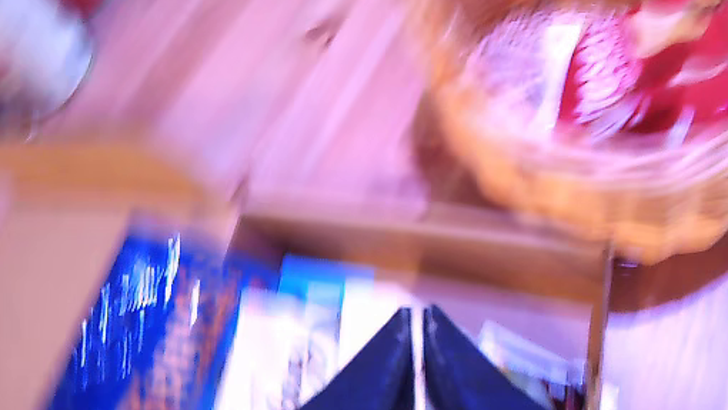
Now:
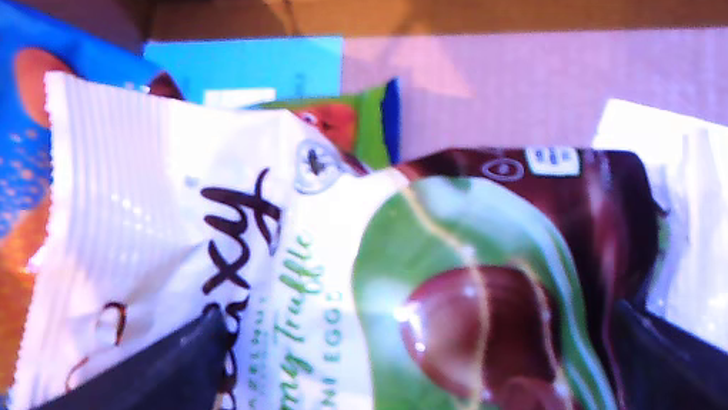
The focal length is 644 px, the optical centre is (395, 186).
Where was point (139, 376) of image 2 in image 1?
on the gripper
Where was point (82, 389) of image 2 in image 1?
on the gripper
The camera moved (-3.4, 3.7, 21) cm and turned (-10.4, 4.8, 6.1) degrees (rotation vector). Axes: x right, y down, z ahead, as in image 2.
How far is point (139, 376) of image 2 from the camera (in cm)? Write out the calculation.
Same point in image 1: it moves with the camera, so can't triangulate
Depth ≈ 10.2 cm
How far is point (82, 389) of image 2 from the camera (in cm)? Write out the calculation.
Same point in image 1: it moves with the camera, so can't triangulate
Depth ≈ 9.8 cm
